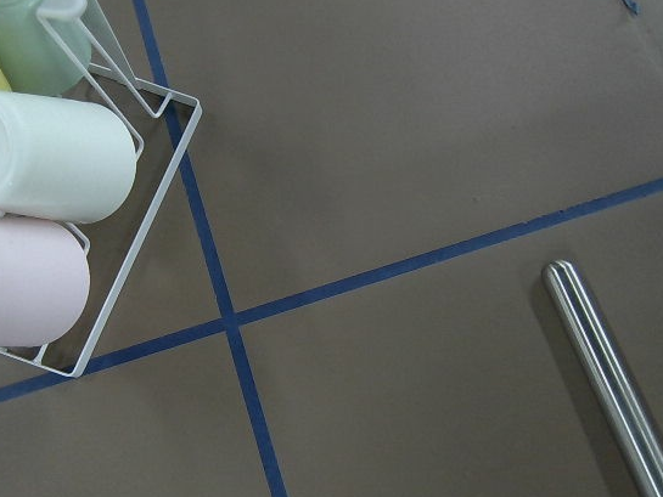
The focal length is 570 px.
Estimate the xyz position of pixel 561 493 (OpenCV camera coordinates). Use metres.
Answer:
(0.155, 0.165, 0.383)

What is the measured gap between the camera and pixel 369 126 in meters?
0.451

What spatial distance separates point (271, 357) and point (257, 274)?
62mm

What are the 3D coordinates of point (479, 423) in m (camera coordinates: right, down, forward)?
(0.102, 0.121, 0.393)

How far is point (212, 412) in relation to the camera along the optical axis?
387mm

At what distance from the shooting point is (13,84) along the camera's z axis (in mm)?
334

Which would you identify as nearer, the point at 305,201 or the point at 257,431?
the point at 257,431

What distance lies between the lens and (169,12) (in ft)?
1.549

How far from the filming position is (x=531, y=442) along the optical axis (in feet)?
1.284

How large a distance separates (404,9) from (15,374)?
41.7 cm

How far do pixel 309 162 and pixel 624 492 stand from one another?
322mm

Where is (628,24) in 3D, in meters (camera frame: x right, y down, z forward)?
(0.252, -0.191, 0.488)

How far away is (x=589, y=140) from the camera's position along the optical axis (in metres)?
0.457

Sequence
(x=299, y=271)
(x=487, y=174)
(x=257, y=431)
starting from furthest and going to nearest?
(x=487, y=174) > (x=299, y=271) > (x=257, y=431)

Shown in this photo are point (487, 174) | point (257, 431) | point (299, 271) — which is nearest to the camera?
point (257, 431)

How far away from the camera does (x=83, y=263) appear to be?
0.316m

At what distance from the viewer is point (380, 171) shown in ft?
1.447

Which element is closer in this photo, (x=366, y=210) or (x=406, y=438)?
(x=406, y=438)

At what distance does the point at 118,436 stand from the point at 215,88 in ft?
0.896

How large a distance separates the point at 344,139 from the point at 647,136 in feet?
0.797

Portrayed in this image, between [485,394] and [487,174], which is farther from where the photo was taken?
[487,174]

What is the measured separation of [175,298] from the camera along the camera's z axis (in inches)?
16.05

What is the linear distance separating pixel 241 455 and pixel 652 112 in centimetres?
41.6
